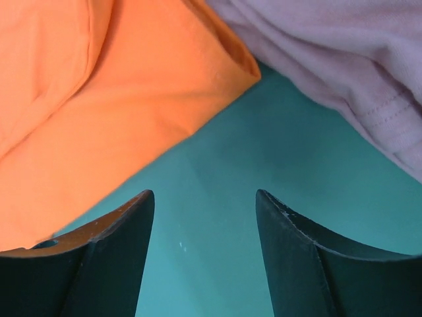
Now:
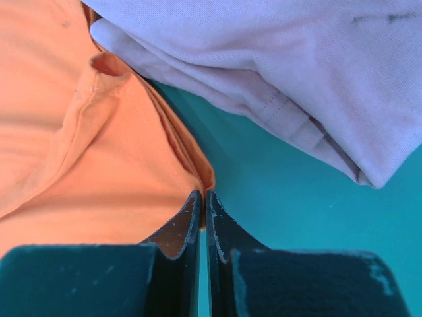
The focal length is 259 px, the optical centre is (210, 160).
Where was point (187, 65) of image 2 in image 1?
[285, 36]
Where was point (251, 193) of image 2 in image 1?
[318, 199]
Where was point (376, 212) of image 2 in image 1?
out of view
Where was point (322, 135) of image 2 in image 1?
out of view
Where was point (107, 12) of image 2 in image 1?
out of view
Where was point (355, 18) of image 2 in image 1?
out of view
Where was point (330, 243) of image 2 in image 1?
hidden
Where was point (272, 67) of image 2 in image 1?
[412, 61]
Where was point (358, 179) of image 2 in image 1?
out of view
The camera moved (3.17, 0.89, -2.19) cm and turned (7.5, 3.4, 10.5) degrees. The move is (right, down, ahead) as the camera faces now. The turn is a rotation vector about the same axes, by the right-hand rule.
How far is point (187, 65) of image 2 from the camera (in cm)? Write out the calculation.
Same point in image 1: (285, 36)
Lens distortion: small
Without the rotation = (285, 36) rotated by (-7.5, -3.4, -10.5) degrees = (246, 67)
Parallax in x = 246 - 187 = 59 px
Pixels from centre = 246 - 210 = 36 px
Depth = (focal length * move right - pixels from centre * move ahead) / parallax = (259 * 3.17 - 36 * (-2.19)) / 59 = (821.03 - (-78.84)) / 59 = 899.87 / 59 = 15.3 cm
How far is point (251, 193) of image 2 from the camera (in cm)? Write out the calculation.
Same point in image 1: (318, 199)
Lens distortion: small
Without the rotation = (318, 199) rotated by (-7.5, -3.4, -10.5) degrees = (311, 214)
Parallax in x = 311 - 251 = 60 px
Pixels from centre = 311 - 210 = 101 px
Depth = (focal length * move right - pixels from centre * move ahead) / parallax = (259 * 3.17 - 101 * (-2.19)) / 60 = (821.03 - (-221.19)) / 60 = 1042.22 / 60 = 17.4 cm
